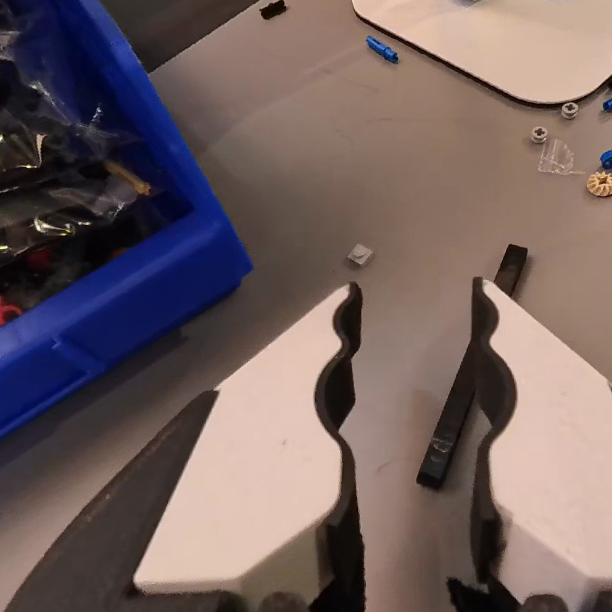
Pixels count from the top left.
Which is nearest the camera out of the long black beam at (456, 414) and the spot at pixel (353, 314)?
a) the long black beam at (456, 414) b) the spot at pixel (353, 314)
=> b
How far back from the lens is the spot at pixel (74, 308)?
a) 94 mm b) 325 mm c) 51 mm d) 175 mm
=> d
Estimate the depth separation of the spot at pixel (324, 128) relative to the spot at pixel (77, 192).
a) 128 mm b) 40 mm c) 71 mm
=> c
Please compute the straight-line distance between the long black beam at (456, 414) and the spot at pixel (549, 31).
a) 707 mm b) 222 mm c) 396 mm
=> b
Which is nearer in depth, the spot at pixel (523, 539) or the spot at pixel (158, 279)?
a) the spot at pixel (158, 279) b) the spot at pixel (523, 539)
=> b
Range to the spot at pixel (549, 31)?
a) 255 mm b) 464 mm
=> a
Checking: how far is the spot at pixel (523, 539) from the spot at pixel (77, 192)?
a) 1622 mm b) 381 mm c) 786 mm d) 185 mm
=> d
